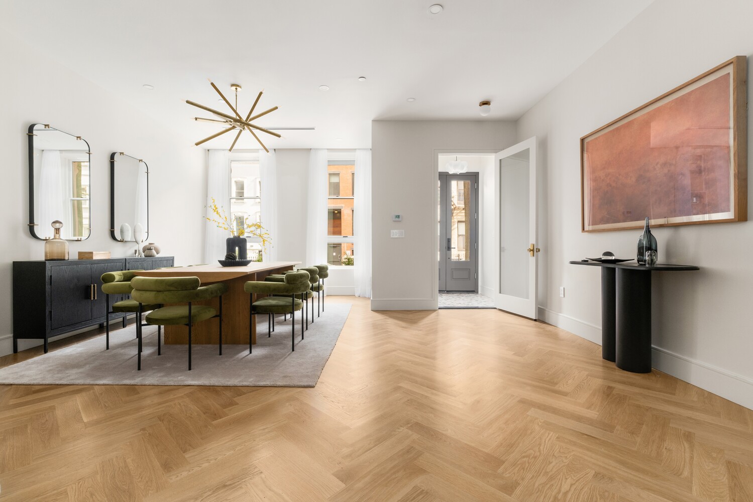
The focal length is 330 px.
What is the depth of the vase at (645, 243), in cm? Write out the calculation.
Opposite edges: (647, 217), (647, 264)
Physical span ≈ 38.5 cm
Span in the image = 264 − 217 = 47 px
Distance = focal length × physical span / span in the image = 330 × 38.5 / 47 = 270.3 cm
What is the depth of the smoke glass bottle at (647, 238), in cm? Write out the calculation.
Opposite edges: (647, 217), (647, 264)
Physical span ≈ 38.4 cm
Span in the image = 264 − 217 = 47 px
Distance = focal length × physical span / span in the image = 330 × 38.4 / 47 = 269.6 cm
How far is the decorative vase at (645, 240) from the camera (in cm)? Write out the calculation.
Opposite edges: (647, 217), (647, 264)
Physical span ≈ 38.4 cm
Span in the image = 264 − 217 = 47 px
Distance = focal length × physical span / span in the image = 330 × 38.4 / 47 = 269.6 cm
